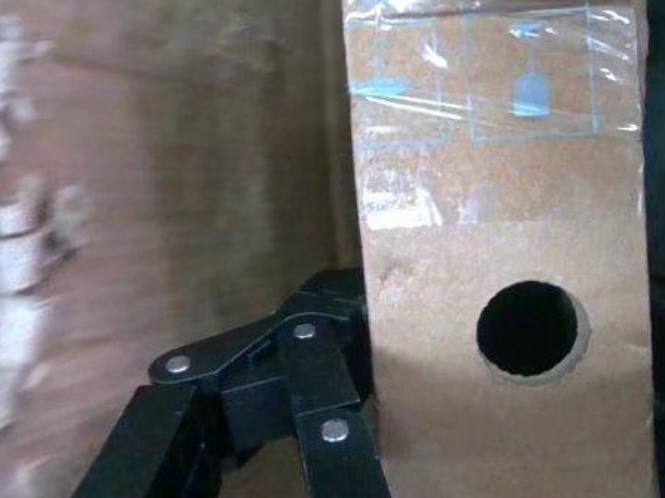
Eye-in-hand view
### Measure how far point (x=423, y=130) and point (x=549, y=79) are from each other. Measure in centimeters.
About 2.6 cm.

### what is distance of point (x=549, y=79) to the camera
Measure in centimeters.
About 11.7 cm.

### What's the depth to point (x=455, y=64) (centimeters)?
About 12.1 cm.

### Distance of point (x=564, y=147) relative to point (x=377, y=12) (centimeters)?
About 4.4 cm.

